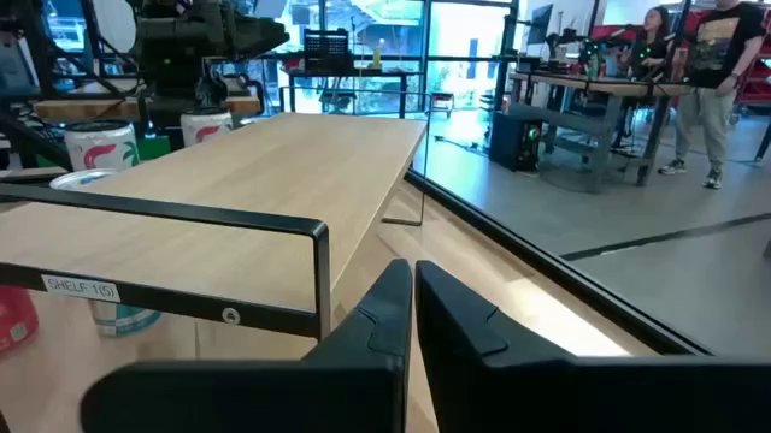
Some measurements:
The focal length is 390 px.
The sideways correction needed to align the end effector with the can at (207,122) is 20.9 centimeters to the left.
Projected onto the approach axis, the distance from the fingertips to the can at (207,122) comes to 35.2 centimeters.
